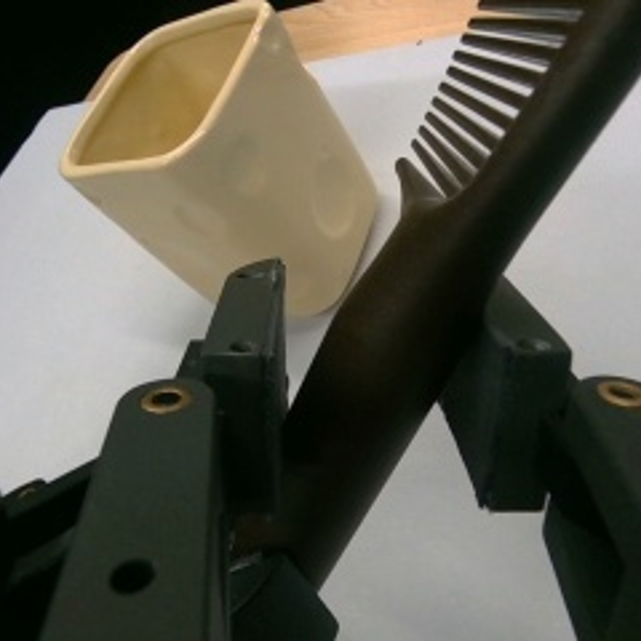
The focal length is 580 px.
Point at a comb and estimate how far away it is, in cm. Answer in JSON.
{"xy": [551, 60], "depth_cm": 7.7}
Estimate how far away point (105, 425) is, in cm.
30.2
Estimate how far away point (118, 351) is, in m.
0.328
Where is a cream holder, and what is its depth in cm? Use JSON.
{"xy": [212, 158], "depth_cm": 19.2}
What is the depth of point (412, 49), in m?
0.342
